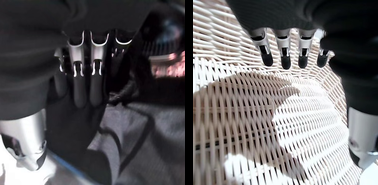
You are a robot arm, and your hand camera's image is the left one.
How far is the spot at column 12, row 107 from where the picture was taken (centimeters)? 5.8 centimeters.
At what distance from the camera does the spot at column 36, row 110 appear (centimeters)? 6.8 centimeters.
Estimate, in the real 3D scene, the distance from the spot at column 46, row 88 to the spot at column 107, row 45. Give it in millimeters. 64 millimeters.
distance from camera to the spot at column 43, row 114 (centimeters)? 7.3 centimeters.
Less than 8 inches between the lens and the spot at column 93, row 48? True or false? True.
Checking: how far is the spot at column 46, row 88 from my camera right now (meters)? 0.065 meters.
